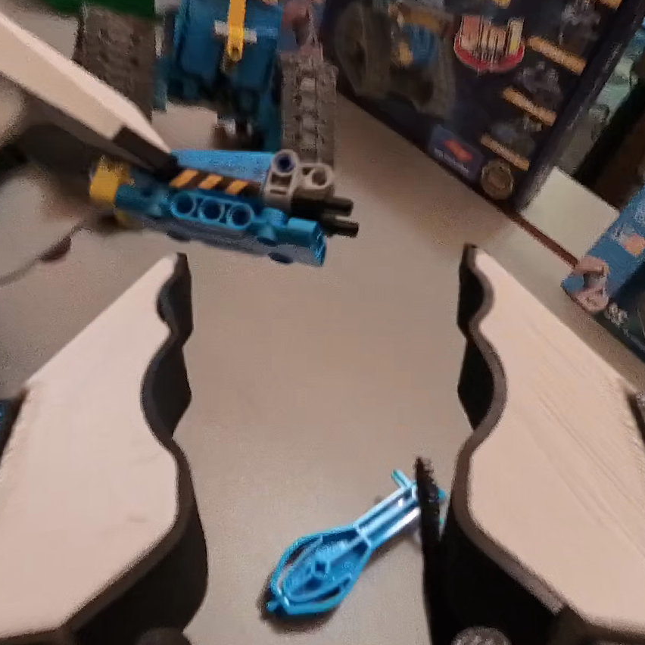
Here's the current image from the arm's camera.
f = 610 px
Operator: farther from camera: the spot at column 612, row 339 or the spot at column 235, row 96?
Robot: The spot at column 612, row 339.
Operator: What's the depth of the spot at column 216, row 582 in this frame?
Robot: 21.0 centimeters.
Operator: Distance of the spot at column 348, row 599 from the lens?
Robot: 22.1 centimeters.
Operator: Next, the distance between the spot at column 406, row 179 and the spot at column 38, row 560.
Robot: 47.7 centimeters.
Operator: If you measured from the camera, would the spot at column 38, row 560 or the spot at column 350, row 252 be closer?
Robot: The spot at column 38, row 560.
Operator: the depth at the spot at column 406, row 179?
Robot: 51.0 centimeters.
